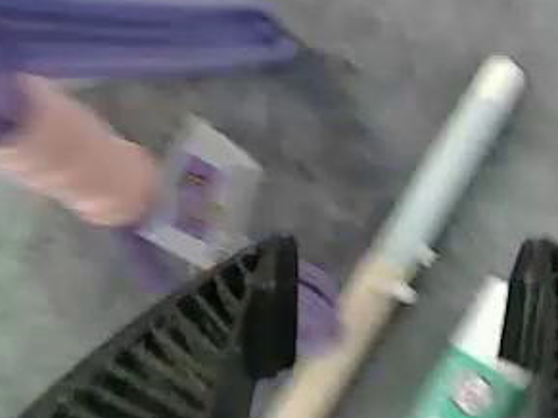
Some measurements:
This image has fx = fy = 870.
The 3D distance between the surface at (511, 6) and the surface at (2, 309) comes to 0.195 metres.
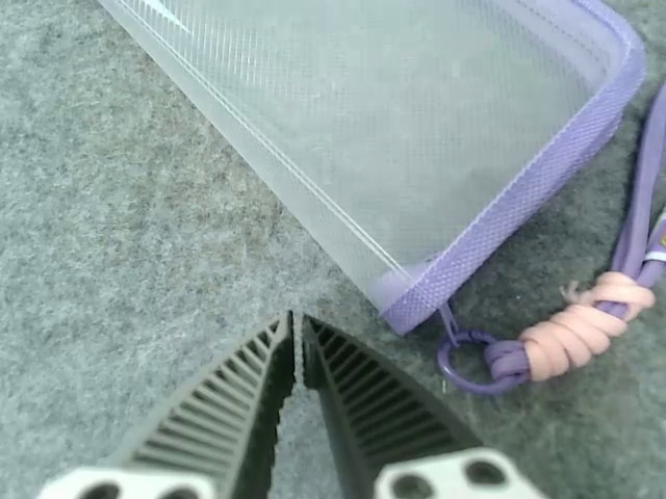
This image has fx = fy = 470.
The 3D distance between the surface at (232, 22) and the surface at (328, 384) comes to 0.163 metres.
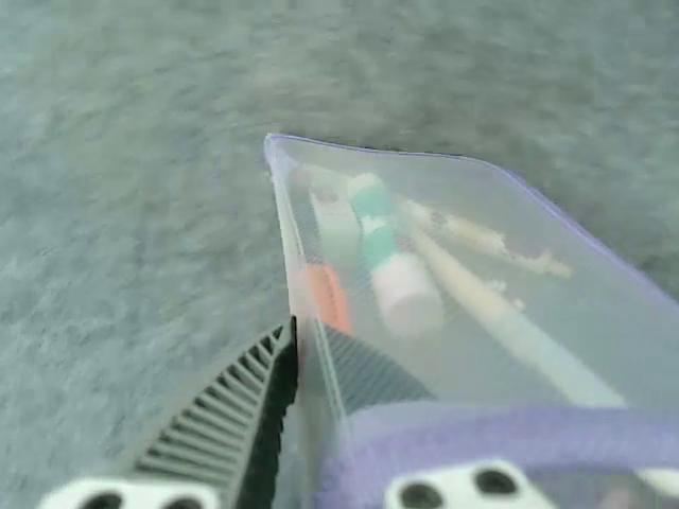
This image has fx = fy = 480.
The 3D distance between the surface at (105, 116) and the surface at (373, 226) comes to 0.149 metres.
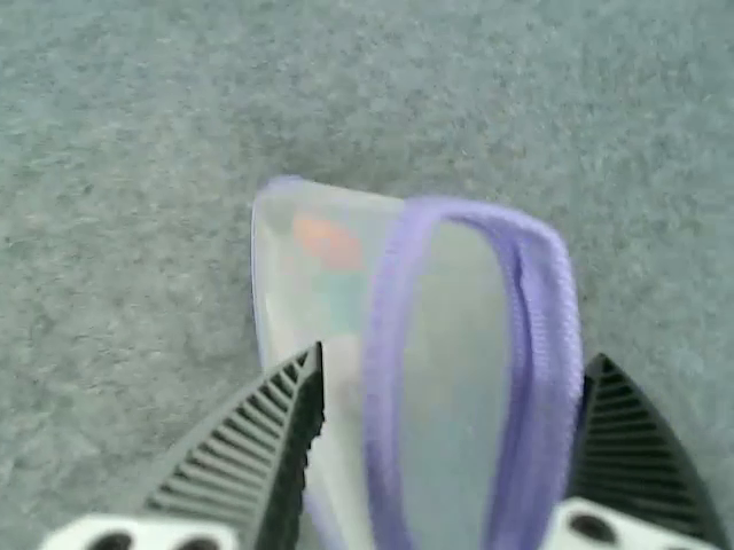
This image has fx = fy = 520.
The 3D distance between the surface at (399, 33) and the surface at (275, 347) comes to 0.203 metres.
